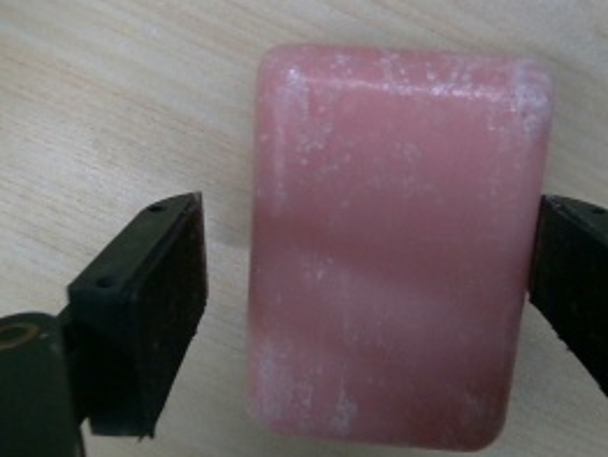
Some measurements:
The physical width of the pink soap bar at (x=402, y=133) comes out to 46 millimetres.
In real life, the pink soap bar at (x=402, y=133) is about 68 millimetres long.
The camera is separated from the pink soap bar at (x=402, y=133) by 80 millimetres.
